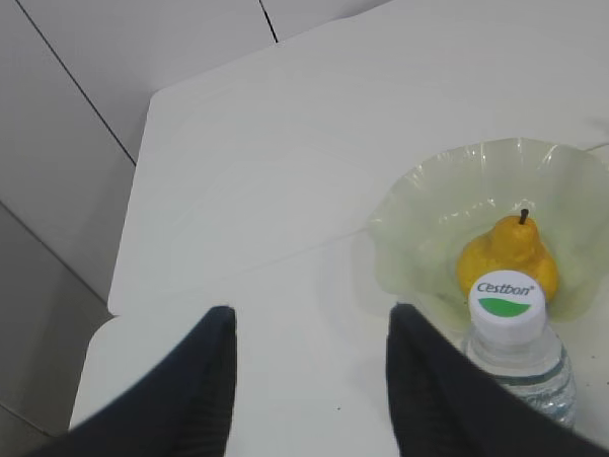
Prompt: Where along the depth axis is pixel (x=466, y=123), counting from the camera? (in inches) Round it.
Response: 24 in

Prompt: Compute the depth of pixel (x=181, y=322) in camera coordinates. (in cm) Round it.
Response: 54 cm

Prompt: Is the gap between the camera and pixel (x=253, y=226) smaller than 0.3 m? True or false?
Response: false

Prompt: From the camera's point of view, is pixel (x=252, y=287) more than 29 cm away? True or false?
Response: true

